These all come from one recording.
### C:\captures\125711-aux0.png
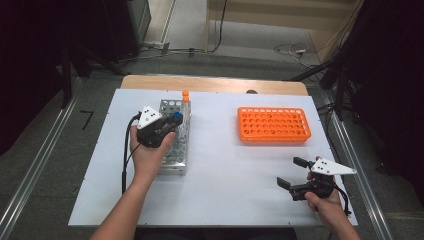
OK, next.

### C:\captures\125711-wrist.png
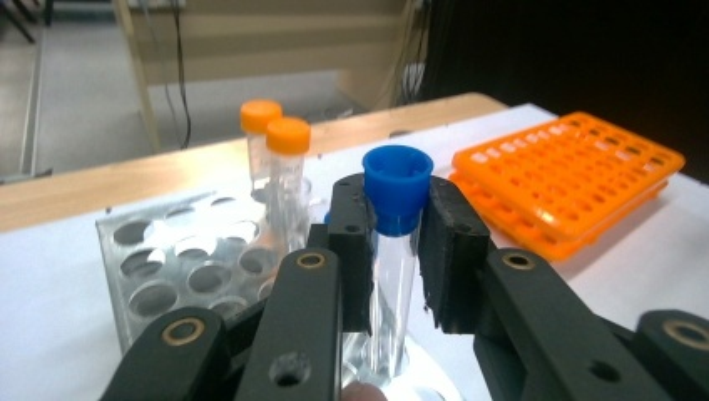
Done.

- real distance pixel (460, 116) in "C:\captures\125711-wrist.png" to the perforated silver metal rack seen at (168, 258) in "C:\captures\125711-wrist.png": 0.5 m
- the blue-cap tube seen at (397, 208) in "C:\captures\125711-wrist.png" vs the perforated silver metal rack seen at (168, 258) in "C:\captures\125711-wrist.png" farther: The perforated silver metal rack
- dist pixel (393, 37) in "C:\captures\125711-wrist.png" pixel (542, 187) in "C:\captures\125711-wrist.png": 1.6 m
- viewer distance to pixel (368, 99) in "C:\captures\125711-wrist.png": 2.1 m
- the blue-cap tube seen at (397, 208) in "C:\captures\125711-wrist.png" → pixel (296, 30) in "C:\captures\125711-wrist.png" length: 1.6 m
